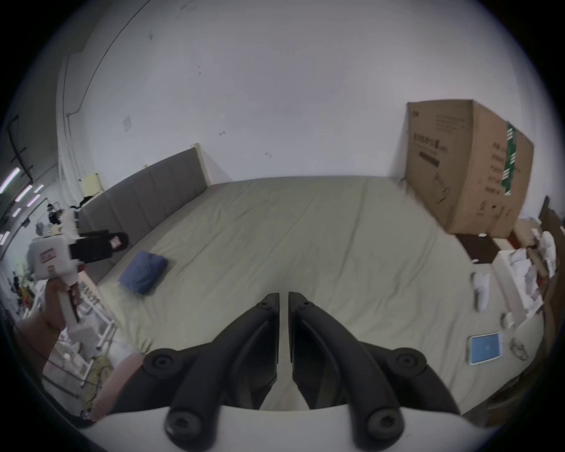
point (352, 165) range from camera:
98 centimetres.
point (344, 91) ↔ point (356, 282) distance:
100 centimetres.
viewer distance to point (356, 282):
38 centimetres.
